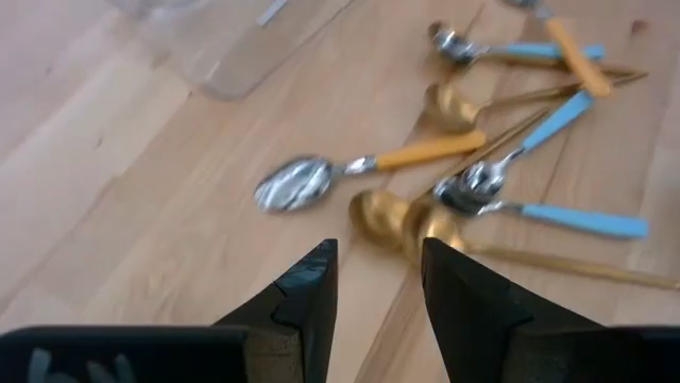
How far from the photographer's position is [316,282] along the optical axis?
72 millimetres

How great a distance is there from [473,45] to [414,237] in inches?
8.11

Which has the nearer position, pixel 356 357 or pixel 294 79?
pixel 356 357

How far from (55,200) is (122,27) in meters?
0.182

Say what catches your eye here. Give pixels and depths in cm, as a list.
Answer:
- orange-handled spoon [361, 169]: 27.5 cm

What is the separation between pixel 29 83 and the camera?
307mm

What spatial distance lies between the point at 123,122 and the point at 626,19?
49.0cm

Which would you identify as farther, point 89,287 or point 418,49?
point 418,49

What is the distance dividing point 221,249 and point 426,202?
0.507 ft

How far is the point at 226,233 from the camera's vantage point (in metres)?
0.258

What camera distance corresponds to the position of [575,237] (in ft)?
0.847

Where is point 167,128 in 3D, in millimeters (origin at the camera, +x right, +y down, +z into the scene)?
(-150, -57, 293)

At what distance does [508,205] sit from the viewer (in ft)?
0.873

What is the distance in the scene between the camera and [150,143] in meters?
0.287

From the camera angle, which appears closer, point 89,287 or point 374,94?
point 89,287

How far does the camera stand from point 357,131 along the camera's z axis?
292 millimetres

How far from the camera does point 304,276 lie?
76 mm

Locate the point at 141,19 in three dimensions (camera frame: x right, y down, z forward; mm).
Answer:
(-199, -174, 338)
